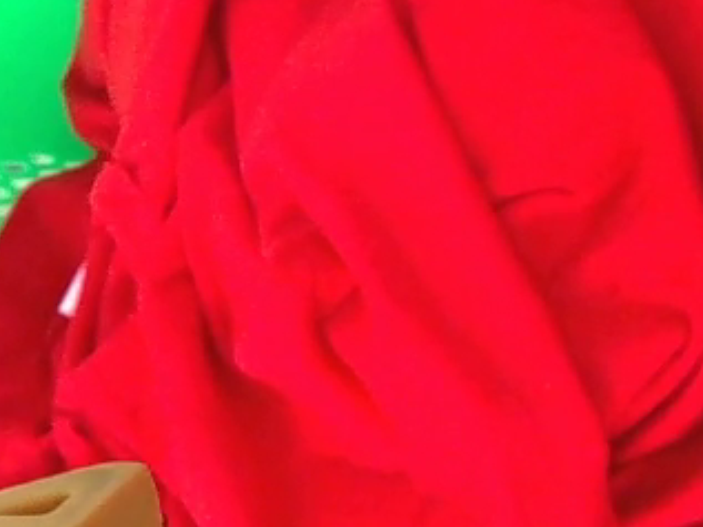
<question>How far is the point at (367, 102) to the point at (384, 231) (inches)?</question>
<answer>1.1 in</answer>
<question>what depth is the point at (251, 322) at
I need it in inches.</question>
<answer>Estimated at 7.5 in.</answer>
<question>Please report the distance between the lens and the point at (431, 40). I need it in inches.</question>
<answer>Approximately 7.1 in.</answer>
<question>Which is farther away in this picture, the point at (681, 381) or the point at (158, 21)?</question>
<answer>The point at (158, 21) is further.</answer>
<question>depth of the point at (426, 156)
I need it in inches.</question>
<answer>It's roughly 6.9 in from the lens.</answer>
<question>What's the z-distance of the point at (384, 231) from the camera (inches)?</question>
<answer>About 6.8 in from the camera.</answer>
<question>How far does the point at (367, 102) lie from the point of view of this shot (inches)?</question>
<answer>Estimated at 7.1 in.</answer>
